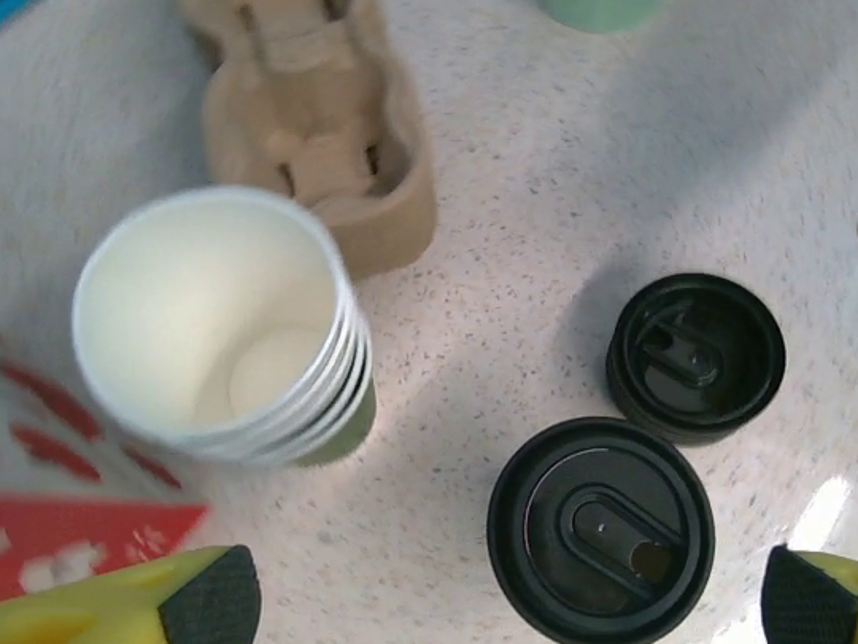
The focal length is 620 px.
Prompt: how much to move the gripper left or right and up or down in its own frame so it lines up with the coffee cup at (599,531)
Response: 34 millimetres to the right / 95 millimetres down

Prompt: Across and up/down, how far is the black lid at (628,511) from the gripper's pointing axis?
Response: 45 millimetres to the right / 89 millimetres down

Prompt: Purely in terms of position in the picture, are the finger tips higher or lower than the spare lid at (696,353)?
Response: lower

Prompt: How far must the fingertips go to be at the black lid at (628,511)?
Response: roughly 153 millimetres

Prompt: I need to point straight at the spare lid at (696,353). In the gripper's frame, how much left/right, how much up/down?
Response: 104 millimetres to the right / 85 millimetres down

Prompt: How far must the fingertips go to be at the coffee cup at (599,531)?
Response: roughly 150 millimetres

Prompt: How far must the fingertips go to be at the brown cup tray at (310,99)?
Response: roughly 303 millimetres

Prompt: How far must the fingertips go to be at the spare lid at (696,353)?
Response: roughly 276 millimetres

